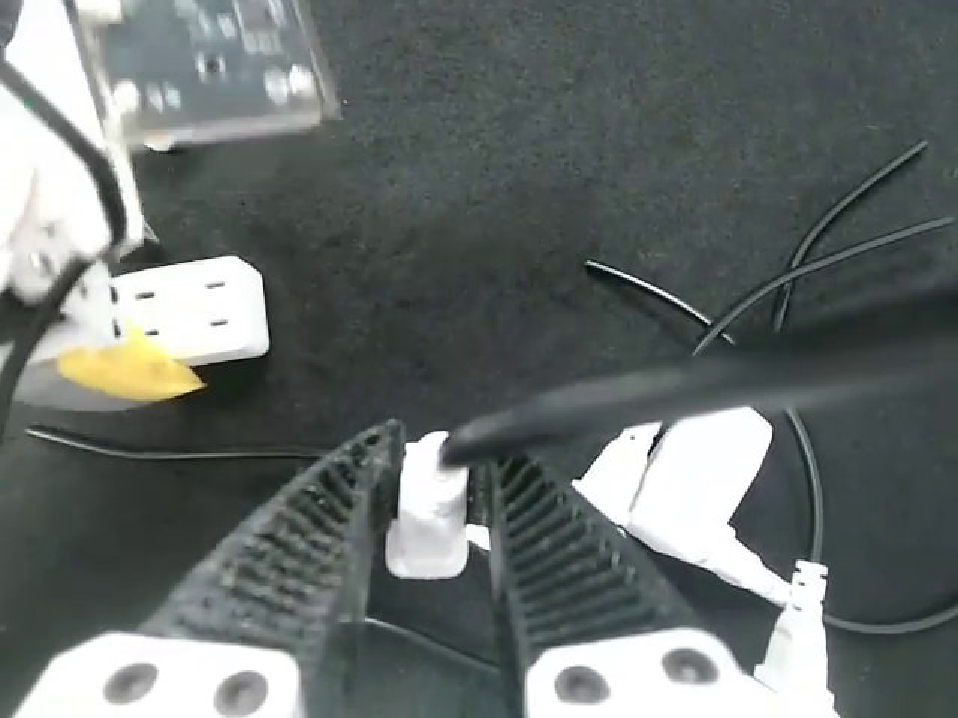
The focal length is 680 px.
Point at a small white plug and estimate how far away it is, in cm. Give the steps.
Position in the image: (430, 521)
Edges: (397, 502), (466, 509)
Size in the image = √((466 − 397)² + (509 − 502)²) = 69 px
Physical size ≈ 1.2 cm
Depth = focal length × physical size / size in the image = 680 × 1.2 / 69 = 11.8 cm
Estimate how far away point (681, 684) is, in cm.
7.4
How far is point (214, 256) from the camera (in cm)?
23.4
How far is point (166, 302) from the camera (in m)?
0.21
